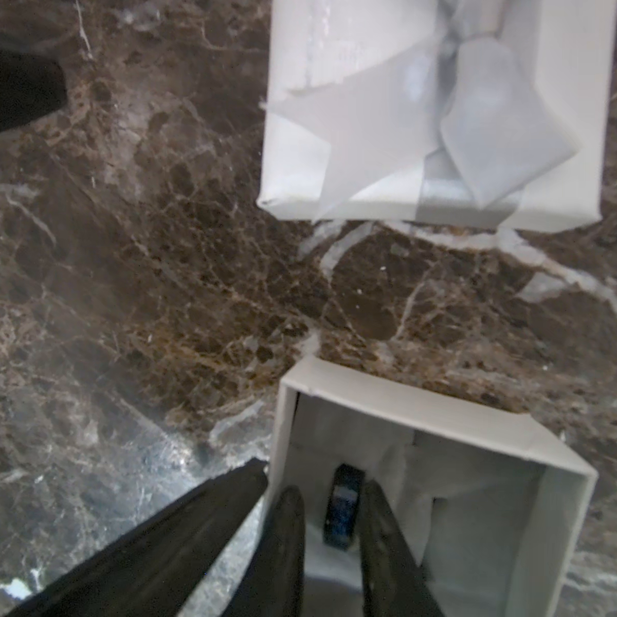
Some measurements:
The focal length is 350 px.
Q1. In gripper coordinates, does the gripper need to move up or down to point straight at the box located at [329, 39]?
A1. up

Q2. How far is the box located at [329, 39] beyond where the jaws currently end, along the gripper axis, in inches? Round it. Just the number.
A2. 1

